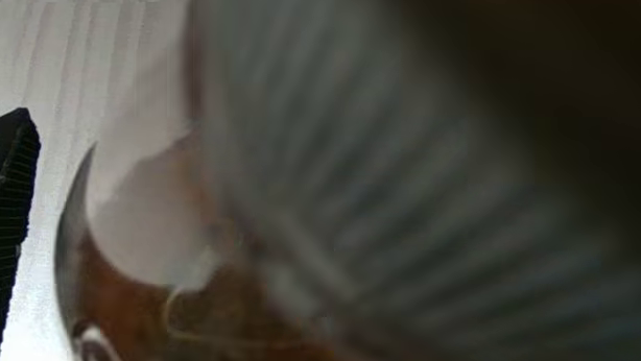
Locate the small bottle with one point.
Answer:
[263,347]

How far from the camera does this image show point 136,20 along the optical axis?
279 mm

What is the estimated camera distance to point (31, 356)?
0.224m

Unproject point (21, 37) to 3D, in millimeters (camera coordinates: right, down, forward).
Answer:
(-126, -61, 265)

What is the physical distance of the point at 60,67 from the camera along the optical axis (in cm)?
26.4

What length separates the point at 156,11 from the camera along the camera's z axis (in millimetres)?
282

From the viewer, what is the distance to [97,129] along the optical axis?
25.8cm

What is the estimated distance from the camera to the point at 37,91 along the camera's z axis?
10.14 inches

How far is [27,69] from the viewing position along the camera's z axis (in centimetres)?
26.1

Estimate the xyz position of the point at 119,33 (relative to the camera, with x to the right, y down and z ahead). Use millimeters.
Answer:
(-86, -63, 275)

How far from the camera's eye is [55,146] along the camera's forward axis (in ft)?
0.823
